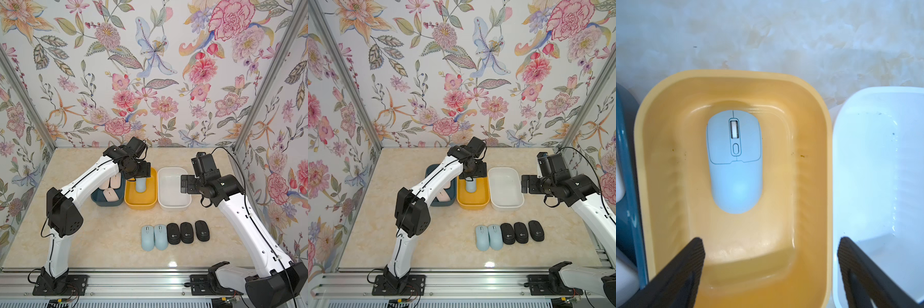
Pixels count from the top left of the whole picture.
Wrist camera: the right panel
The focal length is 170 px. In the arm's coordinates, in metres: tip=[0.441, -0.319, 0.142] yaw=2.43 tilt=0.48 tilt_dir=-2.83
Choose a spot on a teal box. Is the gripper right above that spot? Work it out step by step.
Teal box: pixel (619, 107)
Going straight down, the gripper lands at: (750, 194)
Gap right in the picture ~ -0.096 m
Gap up in the picture ~ 0.078 m
Picture right, in the arm's axes = (cos(yaw), sin(yaw)) = (cos(2.43), sin(2.43)) = (-0.757, 0.653)
Picture up, in the arm's axes = (-sin(yaw), cos(yaw)) = (-0.653, -0.757)
Move = gap right * picture right + gap up * picture up = -0.096 * (-0.757, 0.653) + 0.078 * (-0.653, -0.757) = (0.022, -0.122) m
New position = tip + move = (0.441, -0.319) + (0.022, -0.122) = (0.463, -0.441) m
Distance to move = sqrt(0.022**2 + (-0.122)**2) = 0.124 m
Lined up (within 0.02 m)? 0.124 >= 0.02, so no
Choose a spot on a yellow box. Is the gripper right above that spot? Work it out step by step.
Yellow box: pixel (731, 72)
Going straight down, the gripper lands at: (750, 194)
Gap right in the picture ~ -0.018 m
Gap up in the picture ~ 0.106 m
Picture right, in the arm's axes = (cos(yaw), sin(yaw)) = (cos(2.43), sin(2.43)) = (-0.757, 0.653)
Picture up, in the arm's axes = (-sin(yaw), cos(yaw)) = (-0.653, -0.757)
Move = gap right * picture right + gap up * picture up = -0.018 * (-0.757, 0.653) + 0.106 * (-0.653, -0.757) = (-0.056, -0.092) m
New position = tip + move = (0.441, -0.319) + (-0.056, -0.092) = (0.385, -0.411) m
Distance to move = sqrt((-0.056)**2 + (-0.092)**2) = 0.108 m
Lined up (within 0.02 m)? 0.108 >= 0.02, so no
